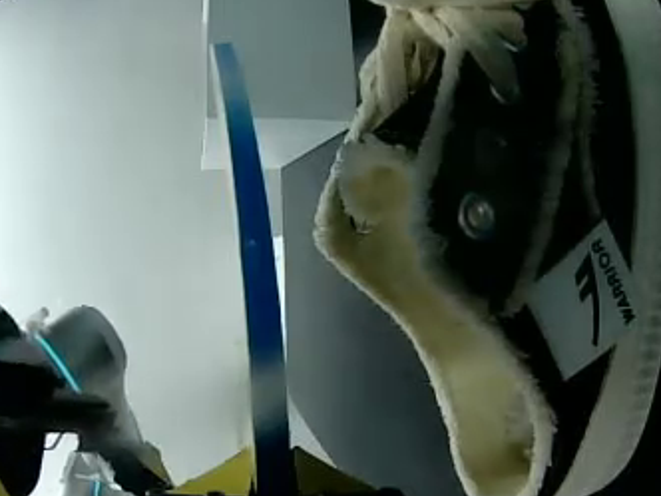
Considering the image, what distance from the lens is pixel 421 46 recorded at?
12.7 centimetres

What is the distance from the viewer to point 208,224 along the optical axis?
1466 mm

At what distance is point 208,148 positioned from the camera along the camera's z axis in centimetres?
49.2

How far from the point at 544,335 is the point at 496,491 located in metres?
0.077

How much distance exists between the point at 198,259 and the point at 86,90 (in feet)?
2.645

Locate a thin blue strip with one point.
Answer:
[259,387]

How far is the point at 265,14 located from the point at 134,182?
121.6cm

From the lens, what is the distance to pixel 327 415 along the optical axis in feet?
1.664

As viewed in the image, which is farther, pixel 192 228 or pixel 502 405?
pixel 192 228

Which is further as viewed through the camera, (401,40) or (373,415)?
(373,415)

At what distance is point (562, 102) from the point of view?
9.7cm

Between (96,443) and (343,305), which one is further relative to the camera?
(343,305)

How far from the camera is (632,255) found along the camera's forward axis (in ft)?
0.321

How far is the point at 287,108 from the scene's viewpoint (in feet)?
1.220

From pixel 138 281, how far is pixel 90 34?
1.034 meters

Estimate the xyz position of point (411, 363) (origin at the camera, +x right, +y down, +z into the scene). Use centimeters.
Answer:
(6.1, 8.4, 29.9)

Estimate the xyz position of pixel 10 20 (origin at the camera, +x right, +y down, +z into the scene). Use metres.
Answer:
(-1.291, -1.046, 1.205)

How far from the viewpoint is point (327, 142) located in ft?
1.574
